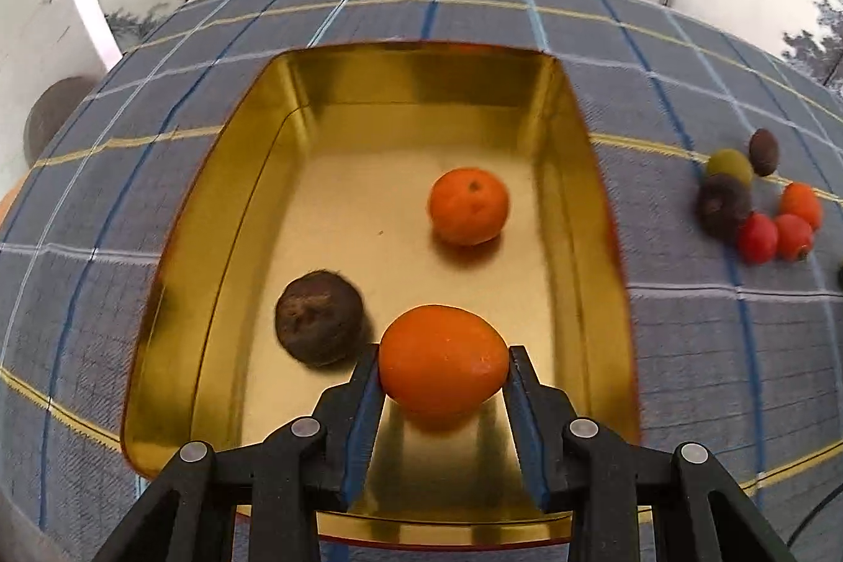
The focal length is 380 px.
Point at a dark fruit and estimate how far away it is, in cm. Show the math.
Location: (318, 313)
Edges: (313, 271), (325, 365)
Size in pixels = sqrt((325 - 313)**2 + (365 - 271)**2) = 95 px
Real size ~ 3.8 cm
Depth = focal length * real size / size in pixels = 380 * 3.8 / 95 = 15.2 cm
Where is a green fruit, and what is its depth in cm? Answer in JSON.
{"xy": [725, 161], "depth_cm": 18.7}
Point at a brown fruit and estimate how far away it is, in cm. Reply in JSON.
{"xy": [759, 153], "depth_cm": 21.1}
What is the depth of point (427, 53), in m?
0.204
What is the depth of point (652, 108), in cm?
25.2
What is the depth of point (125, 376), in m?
0.143
